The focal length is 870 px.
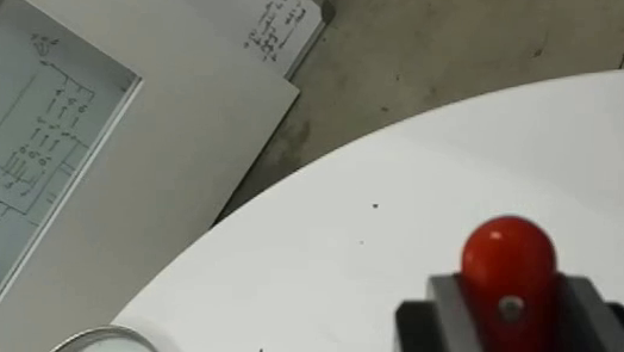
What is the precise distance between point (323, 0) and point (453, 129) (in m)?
1.501

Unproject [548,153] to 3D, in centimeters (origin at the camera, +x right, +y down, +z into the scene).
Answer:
(11.9, -1.1, 43.7)

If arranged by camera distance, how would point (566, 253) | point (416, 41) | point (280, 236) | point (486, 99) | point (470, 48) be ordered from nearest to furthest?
1. point (566, 253)
2. point (486, 99)
3. point (280, 236)
4. point (470, 48)
5. point (416, 41)

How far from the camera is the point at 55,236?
1.736 meters

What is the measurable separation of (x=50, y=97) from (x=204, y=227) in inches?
16.29

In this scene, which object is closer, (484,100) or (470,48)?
(484,100)

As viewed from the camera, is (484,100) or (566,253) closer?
(566,253)

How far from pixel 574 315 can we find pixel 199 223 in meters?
1.760

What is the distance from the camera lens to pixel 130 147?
175.5cm

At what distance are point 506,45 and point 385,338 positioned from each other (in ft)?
3.840

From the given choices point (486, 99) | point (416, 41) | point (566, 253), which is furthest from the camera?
point (416, 41)

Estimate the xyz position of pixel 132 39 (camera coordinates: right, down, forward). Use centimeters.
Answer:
(-33.8, -25.5, 169.4)

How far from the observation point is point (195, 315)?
0.578m

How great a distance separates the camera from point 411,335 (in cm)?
14.5

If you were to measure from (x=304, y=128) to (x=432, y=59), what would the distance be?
0.331m

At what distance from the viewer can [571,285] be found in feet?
0.520

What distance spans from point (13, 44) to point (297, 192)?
1253mm

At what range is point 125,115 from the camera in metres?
1.732

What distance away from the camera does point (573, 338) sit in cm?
14.4

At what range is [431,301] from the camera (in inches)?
6.20

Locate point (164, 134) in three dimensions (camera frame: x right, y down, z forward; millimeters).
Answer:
(-295, -82, 1782)

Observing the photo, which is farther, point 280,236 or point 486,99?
point 280,236

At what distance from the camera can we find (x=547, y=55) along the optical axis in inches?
57.70
